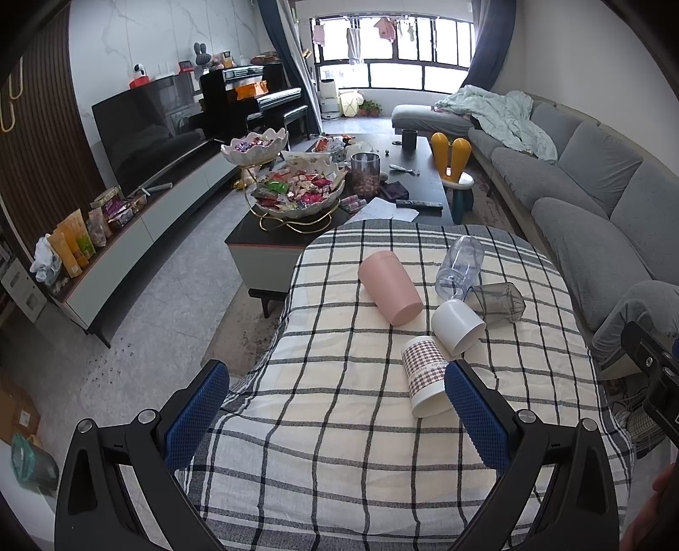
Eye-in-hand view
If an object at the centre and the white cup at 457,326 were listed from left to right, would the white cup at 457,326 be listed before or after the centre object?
after

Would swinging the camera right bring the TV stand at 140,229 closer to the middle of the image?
no

